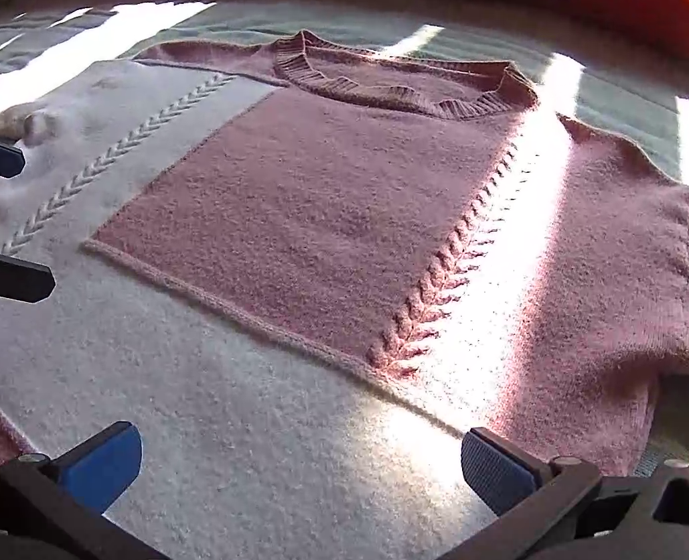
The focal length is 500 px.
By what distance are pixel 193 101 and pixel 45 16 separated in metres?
0.597

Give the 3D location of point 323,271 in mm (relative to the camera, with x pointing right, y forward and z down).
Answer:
(-10, 226, -4)

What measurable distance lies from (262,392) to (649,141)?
1.145 feet

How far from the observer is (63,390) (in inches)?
7.31

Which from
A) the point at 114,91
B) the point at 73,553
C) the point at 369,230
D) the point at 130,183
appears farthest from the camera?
the point at 114,91

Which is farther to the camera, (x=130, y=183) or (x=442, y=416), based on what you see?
(x=130, y=183)

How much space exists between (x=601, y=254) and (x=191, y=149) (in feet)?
0.813

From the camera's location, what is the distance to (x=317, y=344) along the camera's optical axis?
0.200 meters

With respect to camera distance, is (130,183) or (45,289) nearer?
(45,289)

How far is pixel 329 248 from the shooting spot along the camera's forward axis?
0.235 m

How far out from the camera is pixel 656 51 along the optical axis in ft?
1.539

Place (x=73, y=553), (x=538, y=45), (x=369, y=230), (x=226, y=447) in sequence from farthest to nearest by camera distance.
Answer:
(x=538, y=45) → (x=369, y=230) → (x=226, y=447) → (x=73, y=553)

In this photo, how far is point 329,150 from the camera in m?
0.290

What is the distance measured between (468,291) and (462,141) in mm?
121

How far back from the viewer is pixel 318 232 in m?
0.243

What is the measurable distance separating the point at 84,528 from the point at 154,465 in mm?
116

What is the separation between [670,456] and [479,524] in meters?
0.097

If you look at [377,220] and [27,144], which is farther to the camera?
[27,144]

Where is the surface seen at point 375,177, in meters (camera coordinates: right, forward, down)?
(0.017, 0.270, -0.056)

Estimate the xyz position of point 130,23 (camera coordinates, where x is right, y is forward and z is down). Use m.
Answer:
(-0.269, 0.544, -0.339)

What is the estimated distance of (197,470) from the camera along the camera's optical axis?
0.546 ft

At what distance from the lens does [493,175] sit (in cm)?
27.7

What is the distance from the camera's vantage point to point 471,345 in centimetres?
20.0
